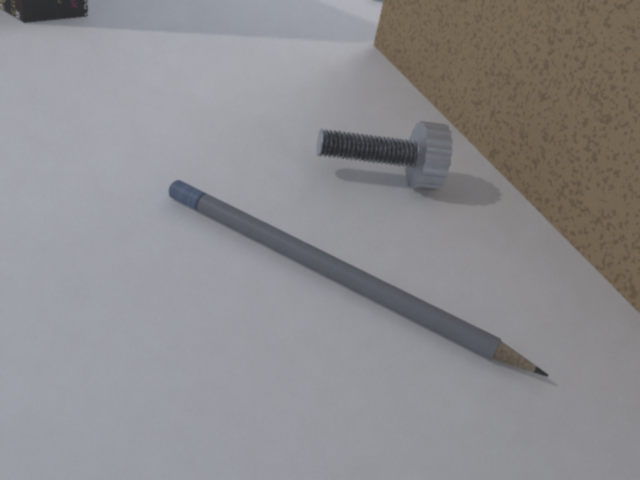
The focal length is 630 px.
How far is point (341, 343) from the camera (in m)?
0.189
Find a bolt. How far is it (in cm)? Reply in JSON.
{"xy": [413, 153], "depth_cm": 26.7}
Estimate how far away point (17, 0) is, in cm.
35.1
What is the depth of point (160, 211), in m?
0.228
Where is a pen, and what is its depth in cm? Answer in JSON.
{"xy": [352, 277], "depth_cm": 20.6}
